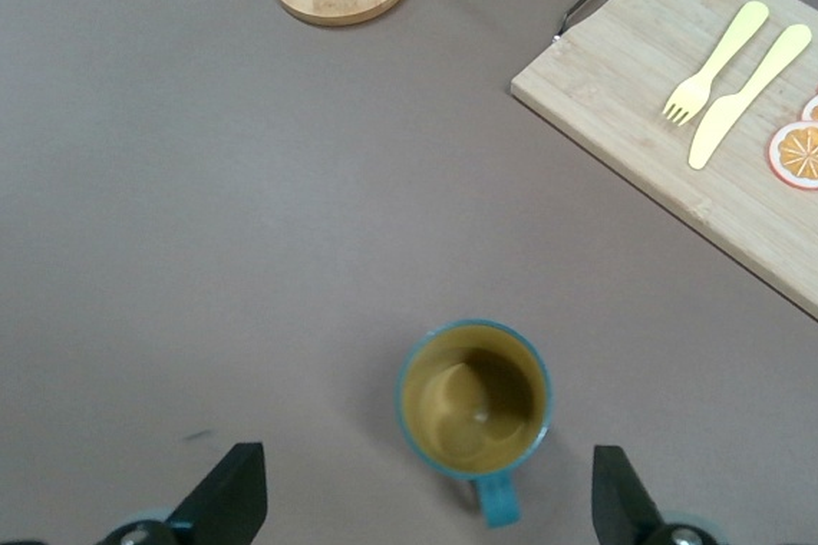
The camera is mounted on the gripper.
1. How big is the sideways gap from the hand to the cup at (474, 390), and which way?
right: 0.7 in
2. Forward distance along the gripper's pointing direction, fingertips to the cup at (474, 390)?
8.6 in
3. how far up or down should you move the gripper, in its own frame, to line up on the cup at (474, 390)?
down: 1.7 in
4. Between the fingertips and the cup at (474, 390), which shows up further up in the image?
the cup at (474, 390)
